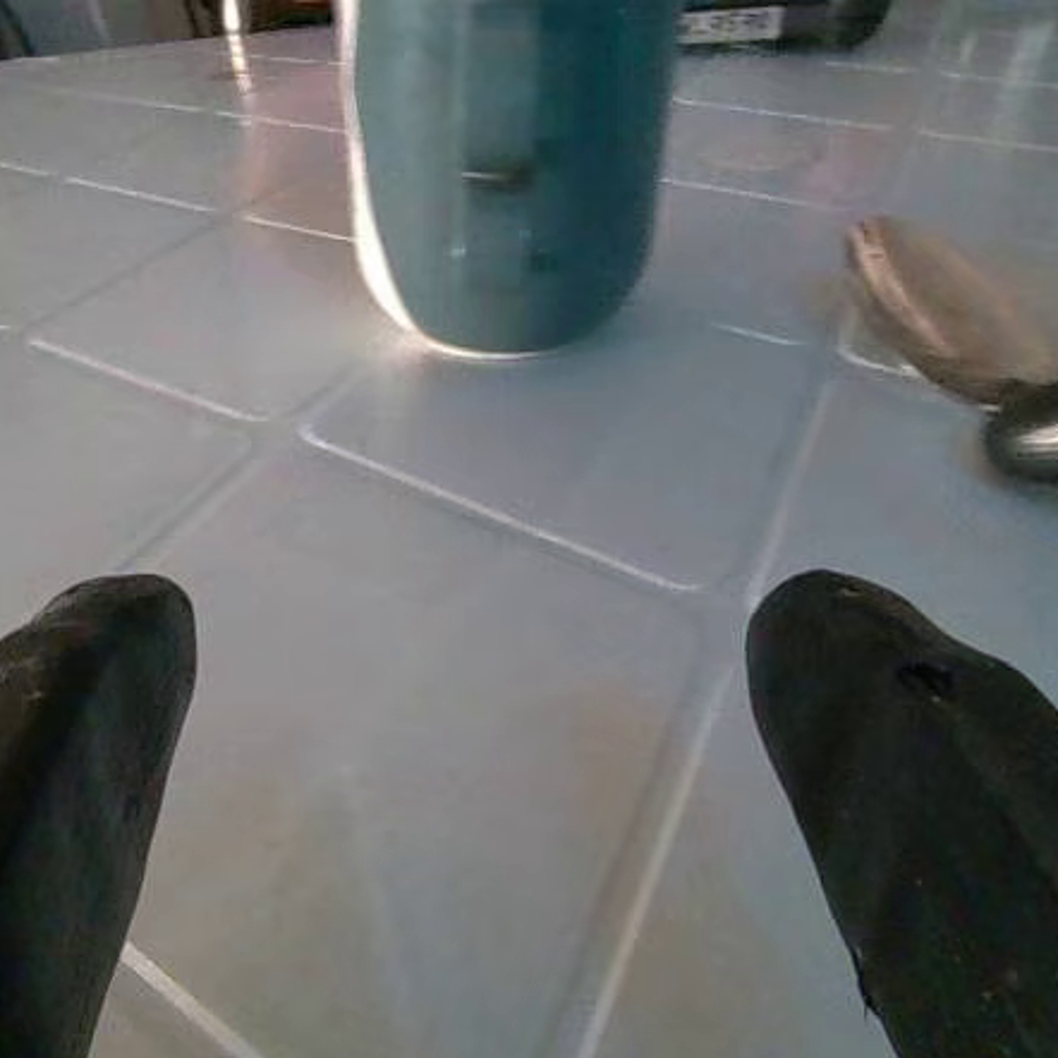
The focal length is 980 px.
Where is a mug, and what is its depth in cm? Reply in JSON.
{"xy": [515, 154], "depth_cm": 19.3}
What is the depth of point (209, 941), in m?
0.13
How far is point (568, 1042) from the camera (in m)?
0.12
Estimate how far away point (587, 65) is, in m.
0.19
